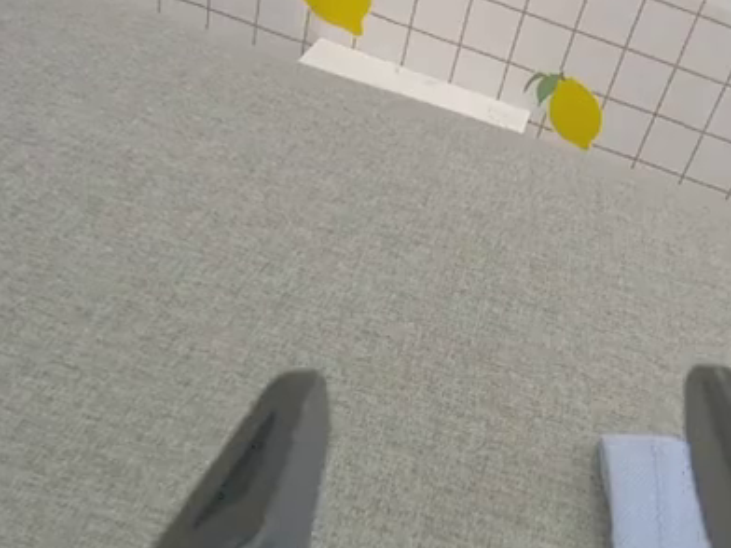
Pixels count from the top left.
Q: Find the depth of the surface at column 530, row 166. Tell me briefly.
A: Roughly 35 cm.
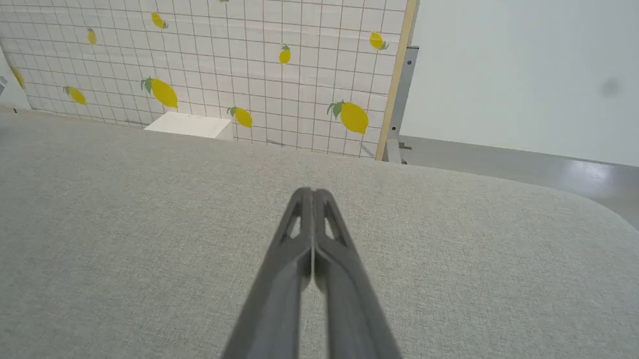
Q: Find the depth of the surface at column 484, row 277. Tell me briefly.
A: Roughly 29 cm.
